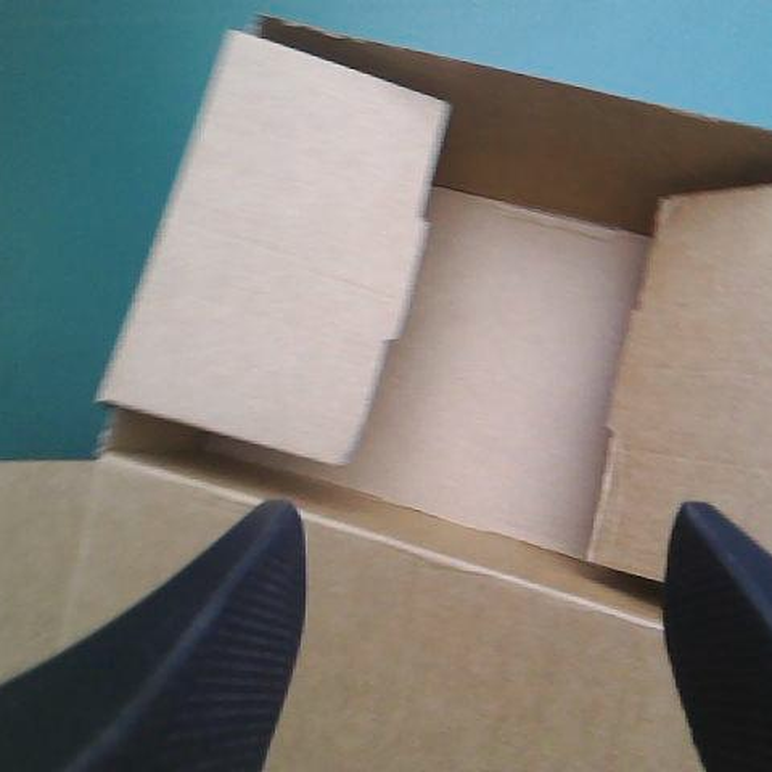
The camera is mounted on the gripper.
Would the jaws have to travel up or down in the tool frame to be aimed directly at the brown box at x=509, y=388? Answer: Down.
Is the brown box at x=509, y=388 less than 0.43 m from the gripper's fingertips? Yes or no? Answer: Yes.
